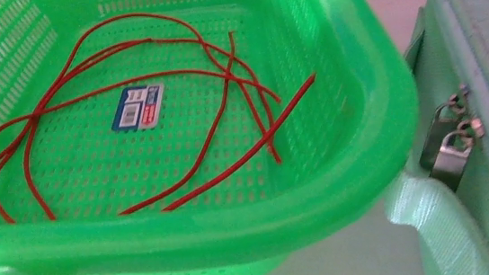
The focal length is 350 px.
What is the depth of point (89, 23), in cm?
36.8
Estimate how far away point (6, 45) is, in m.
0.282
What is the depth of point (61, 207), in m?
0.217
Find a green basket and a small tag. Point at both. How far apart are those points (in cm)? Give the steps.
Green basket: pixel (15, 21), depth ≈ 29.8 cm
Small tag: pixel (139, 102), depth ≈ 27.5 cm
Offset in the image plane ≈ 13.6 cm
Depth offset = 29.8 - 27.5 = 2.3 cm
Straight-line distance = sqrt(offset in the image plane^2 + depth offset^2) = sqrt(13.6^2 + 2.3^2) = 13.8 cm
